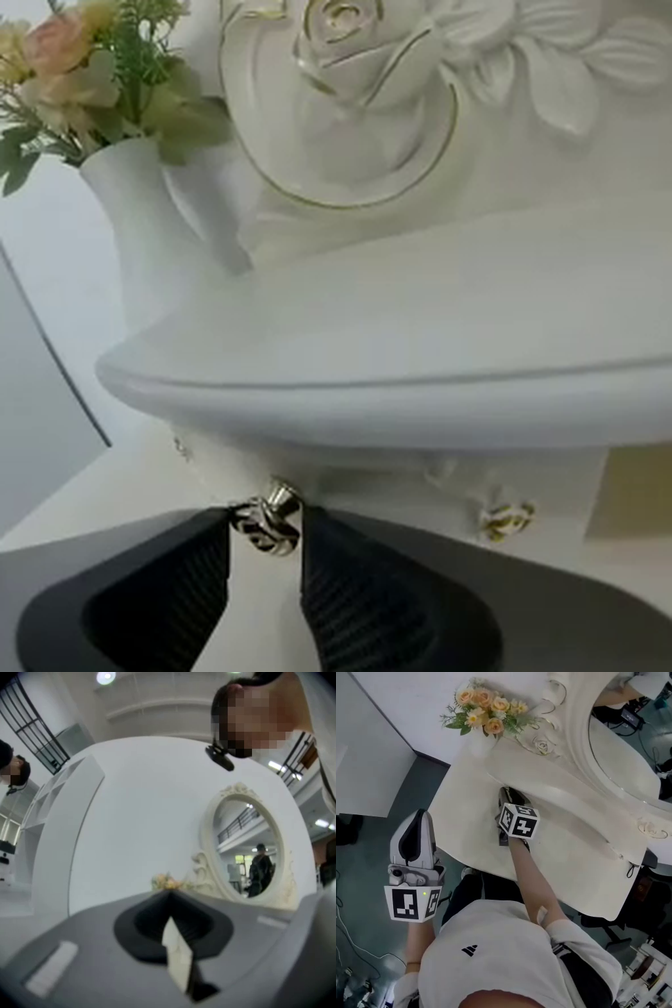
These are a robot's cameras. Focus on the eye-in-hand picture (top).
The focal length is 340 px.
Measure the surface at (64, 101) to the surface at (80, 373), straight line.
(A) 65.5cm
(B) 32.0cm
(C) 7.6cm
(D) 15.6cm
A
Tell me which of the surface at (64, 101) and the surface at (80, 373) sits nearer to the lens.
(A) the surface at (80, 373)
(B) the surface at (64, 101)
B
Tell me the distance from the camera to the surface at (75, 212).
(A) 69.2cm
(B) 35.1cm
B
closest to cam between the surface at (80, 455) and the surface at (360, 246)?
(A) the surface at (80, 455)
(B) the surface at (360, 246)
B
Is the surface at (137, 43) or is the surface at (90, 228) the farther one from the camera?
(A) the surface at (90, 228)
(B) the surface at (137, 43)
A
